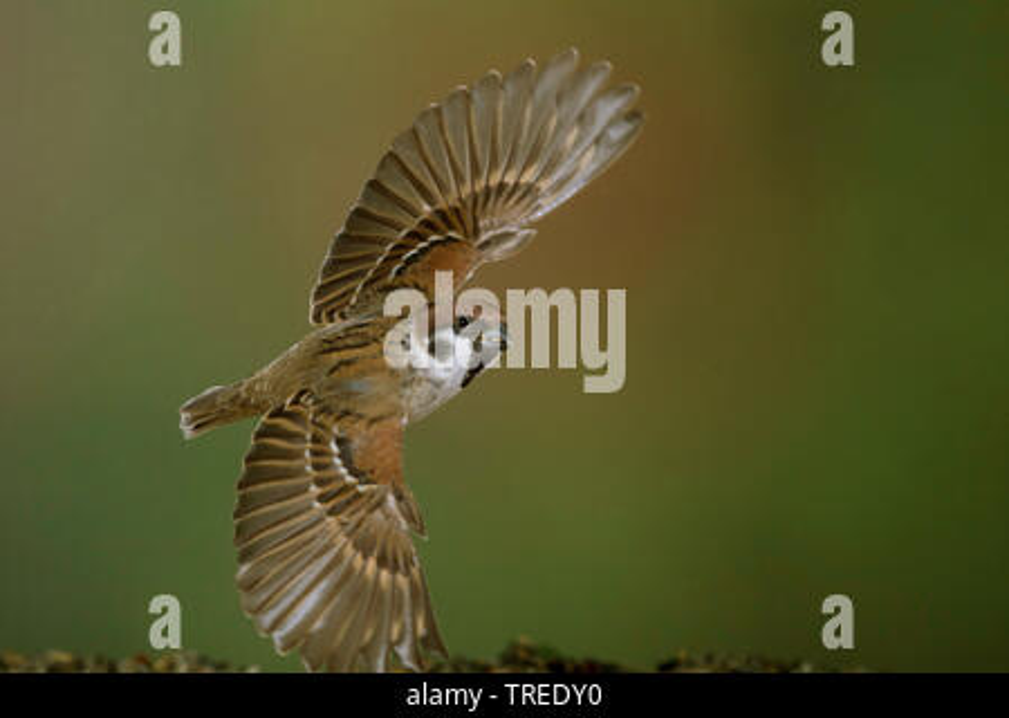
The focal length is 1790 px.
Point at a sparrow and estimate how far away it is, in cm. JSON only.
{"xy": [368, 400], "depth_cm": 52.5}
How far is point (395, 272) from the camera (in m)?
0.550
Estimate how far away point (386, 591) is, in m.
0.524
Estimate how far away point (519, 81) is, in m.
0.535
